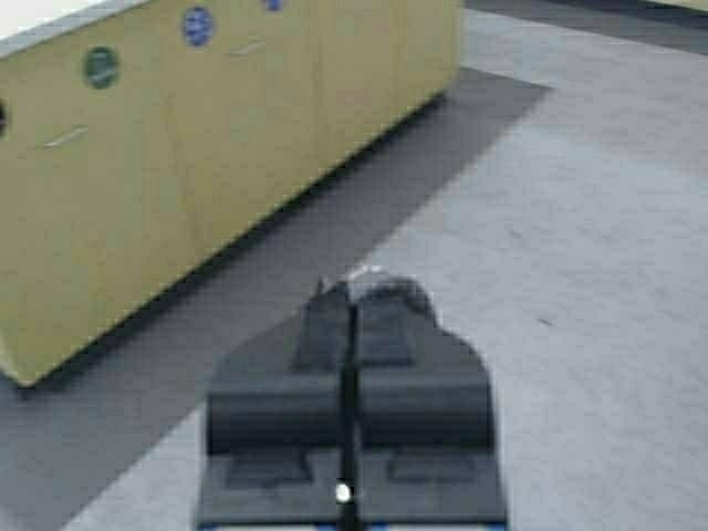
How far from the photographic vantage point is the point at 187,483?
1481 millimetres

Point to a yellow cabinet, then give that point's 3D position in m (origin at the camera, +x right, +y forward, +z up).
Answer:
(167, 166), at (-0.527, 1.761, 0.207)

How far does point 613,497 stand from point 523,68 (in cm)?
202.8

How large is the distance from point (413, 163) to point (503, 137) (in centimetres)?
36.4

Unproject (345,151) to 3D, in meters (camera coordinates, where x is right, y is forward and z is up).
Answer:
(-0.116, 2.397, 0.333)

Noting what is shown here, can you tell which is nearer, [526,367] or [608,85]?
[526,367]

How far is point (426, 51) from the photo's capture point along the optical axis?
2.599 m

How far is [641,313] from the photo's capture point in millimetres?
1813

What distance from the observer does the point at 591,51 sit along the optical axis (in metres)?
3.085

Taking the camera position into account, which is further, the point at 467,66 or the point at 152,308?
the point at 467,66

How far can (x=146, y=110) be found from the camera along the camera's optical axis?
1.649 m

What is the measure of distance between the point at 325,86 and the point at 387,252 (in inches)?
21.95

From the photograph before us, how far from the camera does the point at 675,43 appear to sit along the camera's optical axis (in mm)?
3117

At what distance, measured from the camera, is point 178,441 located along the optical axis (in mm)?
1564

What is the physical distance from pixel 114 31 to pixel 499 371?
1146 millimetres

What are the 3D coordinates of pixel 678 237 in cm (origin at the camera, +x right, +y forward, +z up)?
(87.0, 205.6, 3.6)

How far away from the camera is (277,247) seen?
82.78 inches
